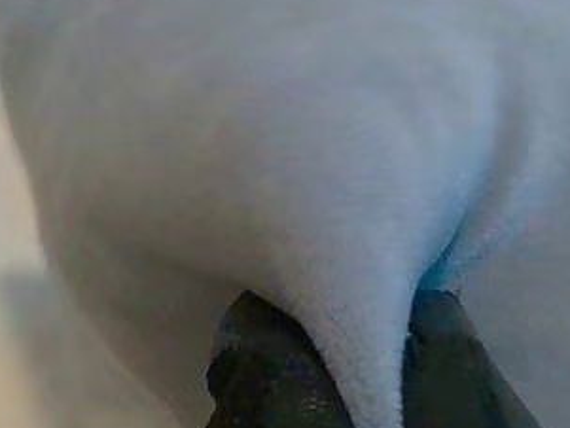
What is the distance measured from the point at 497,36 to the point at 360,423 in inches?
3.32

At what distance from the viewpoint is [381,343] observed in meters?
0.07

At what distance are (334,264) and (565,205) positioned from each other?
54 mm

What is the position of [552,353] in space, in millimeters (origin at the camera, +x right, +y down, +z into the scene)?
(36, 19, 101)

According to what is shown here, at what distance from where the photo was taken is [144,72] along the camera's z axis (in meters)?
0.15

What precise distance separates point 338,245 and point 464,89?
4.7cm

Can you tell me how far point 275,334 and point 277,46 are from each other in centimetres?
5.7

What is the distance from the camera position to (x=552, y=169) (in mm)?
117

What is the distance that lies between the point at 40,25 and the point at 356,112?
0.17 metres

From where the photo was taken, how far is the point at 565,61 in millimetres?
133

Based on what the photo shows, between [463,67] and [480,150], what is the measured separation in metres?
0.02

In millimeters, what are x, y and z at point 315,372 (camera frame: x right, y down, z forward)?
(3, 15, 70)

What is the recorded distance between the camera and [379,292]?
2.89 inches

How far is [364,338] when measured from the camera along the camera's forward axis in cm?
7.1

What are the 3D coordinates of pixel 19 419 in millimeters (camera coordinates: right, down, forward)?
(-105, 82, 303)

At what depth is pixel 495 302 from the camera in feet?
0.34

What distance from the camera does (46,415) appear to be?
0.30 metres

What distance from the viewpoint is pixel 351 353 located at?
0.229 ft
